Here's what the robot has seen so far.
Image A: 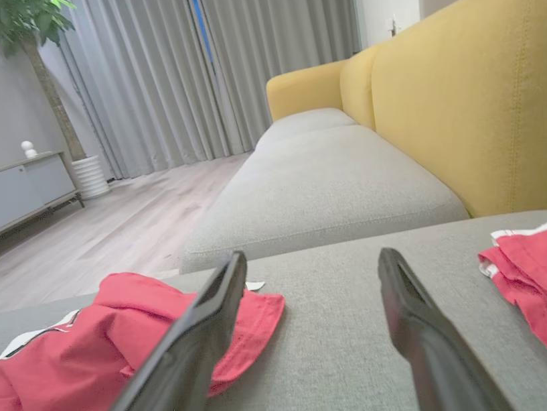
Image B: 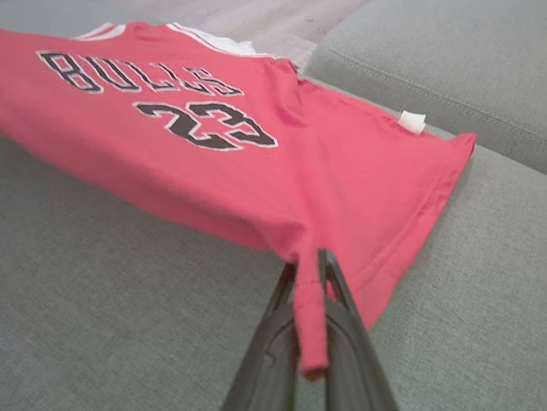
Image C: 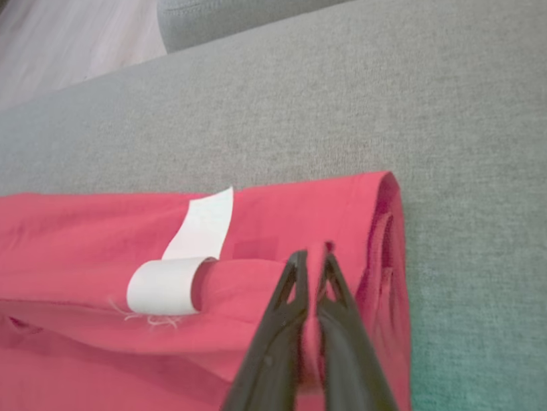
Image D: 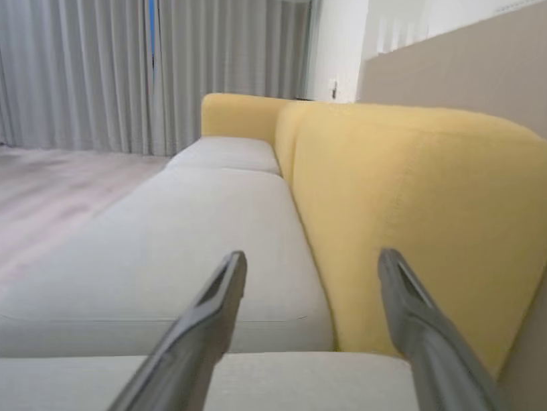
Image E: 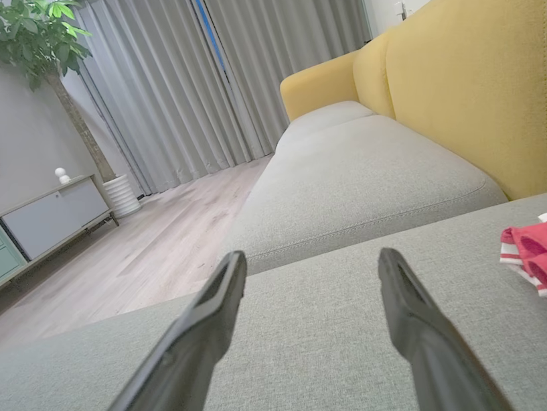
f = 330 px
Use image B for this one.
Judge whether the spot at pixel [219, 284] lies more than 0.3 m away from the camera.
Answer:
no
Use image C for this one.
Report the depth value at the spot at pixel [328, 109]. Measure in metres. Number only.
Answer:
0.20
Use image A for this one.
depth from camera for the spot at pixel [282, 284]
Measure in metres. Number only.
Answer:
0.35
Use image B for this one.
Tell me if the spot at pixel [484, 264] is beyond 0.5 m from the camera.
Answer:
no
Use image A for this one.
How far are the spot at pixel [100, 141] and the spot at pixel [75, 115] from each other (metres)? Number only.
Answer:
0.35
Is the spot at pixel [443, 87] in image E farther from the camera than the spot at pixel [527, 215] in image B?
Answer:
yes
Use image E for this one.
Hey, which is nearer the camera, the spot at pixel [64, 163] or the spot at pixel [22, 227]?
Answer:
spot at pixel [22, 227]
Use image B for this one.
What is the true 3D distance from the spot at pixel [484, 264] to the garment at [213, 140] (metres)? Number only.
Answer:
0.21
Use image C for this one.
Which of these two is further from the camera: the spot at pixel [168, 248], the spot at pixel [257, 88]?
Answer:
spot at pixel [257, 88]
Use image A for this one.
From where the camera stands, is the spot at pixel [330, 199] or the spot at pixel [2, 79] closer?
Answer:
spot at pixel [330, 199]
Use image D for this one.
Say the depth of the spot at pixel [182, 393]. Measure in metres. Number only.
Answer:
0.06
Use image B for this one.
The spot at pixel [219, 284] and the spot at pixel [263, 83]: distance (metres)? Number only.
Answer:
0.21
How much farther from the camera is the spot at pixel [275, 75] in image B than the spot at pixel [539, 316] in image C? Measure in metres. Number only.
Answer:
0.23
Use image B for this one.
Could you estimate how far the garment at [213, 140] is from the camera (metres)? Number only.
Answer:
0.24
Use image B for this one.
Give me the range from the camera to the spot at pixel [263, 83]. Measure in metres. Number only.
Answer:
0.34
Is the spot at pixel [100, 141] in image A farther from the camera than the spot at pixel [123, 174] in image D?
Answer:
yes
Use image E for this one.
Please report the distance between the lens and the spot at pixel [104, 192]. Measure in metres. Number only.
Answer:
3.05
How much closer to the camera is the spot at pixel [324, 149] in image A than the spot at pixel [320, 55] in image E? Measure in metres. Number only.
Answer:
2.30
